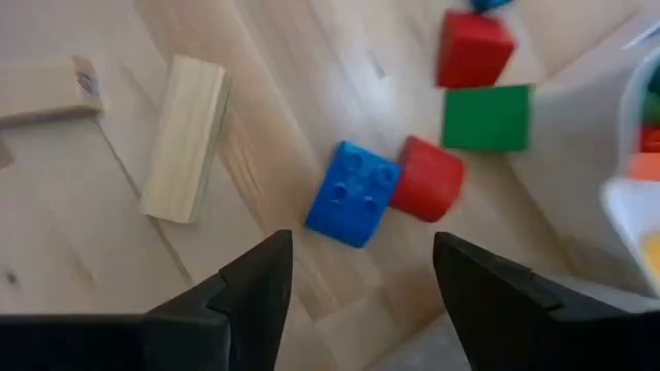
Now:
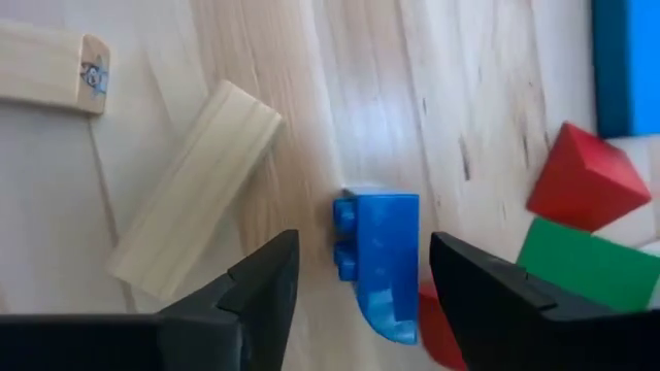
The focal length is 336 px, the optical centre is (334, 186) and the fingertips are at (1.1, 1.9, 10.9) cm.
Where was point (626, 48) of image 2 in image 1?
out of view
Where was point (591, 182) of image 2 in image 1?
[478, 48]
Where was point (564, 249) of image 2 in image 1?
[472, 105]
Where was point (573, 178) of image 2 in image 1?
[463, 50]
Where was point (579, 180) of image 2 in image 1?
[467, 50]
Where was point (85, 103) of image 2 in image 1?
[87, 101]
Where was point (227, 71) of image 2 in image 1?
[176, 48]
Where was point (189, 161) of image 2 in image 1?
[169, 120]
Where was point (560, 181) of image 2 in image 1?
[452, 55]
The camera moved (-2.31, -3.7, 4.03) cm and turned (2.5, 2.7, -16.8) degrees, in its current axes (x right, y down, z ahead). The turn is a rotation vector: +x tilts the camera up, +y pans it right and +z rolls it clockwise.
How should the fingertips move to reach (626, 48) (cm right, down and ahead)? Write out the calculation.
Match in image 1: out of view, so can't triangulate
Depth by eye ≈ 12.4 cm
Right of the camera ≈ 10.9 cm
Down from the camera ≈ -5.2 cm
From the fingertips = (right, down, depth) − fingertips = (10.9, -5.2, 12.4) − (1.1, 1.9, 10.9) = (9.8, -7.1, 1.5) cm
Between the fingers? no
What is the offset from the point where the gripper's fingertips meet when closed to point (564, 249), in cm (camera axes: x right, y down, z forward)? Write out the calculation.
Match in image 1: (472, 105)
Lens distortion: small
Without the rotation = (472, 105) rotated by (-2.5, -2.7, 16.8) degrees = (468, 161)
Parallax in x = 468 − 564 = -96 px
Pixels from centre = 468 − 334 = 134 px
Depth = (focal length × move right − pixels from centre × move ahead) / parallax = (336 × (-2.31) − 134 × 4.03) / (-96) = (-776.16 − 540.02) / (-96) = -1316.18 / (-96) = 13.7 cm
Right of the camera ≈ 9.5 cm
Down from the camera ≈ 2.6 cm
From the fingertips = (right, down, depth) − fingertips = (9.5, 2.6, 13.7) − (1.1, 1.9, 10.9) = (8.4, 0.7, 2.8) cm
Between the fingers? no
